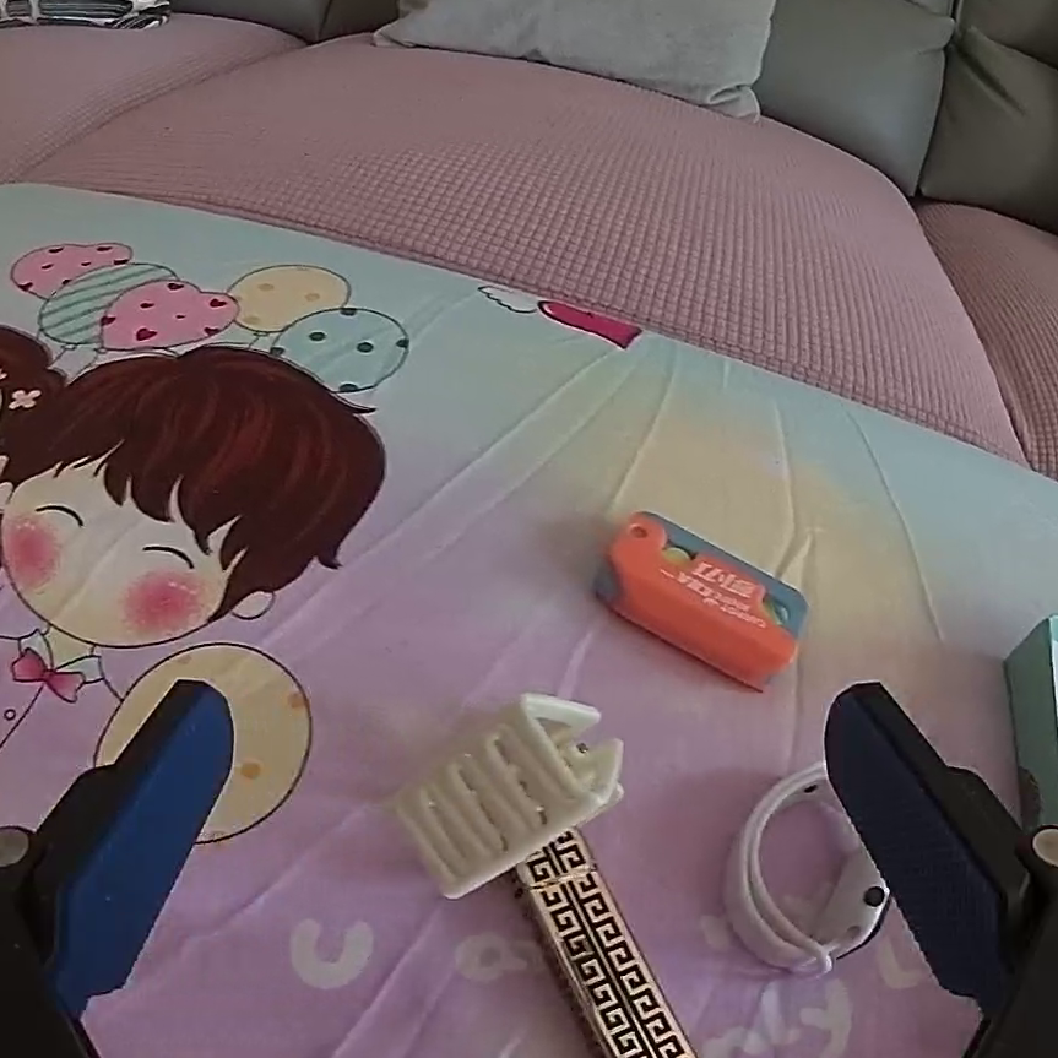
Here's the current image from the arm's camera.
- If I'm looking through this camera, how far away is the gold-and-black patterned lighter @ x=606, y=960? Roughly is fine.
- 16 centimeters.
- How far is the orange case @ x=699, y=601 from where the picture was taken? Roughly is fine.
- 23 centimeters.
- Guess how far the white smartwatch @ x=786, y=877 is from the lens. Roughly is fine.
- 19 centimeters.
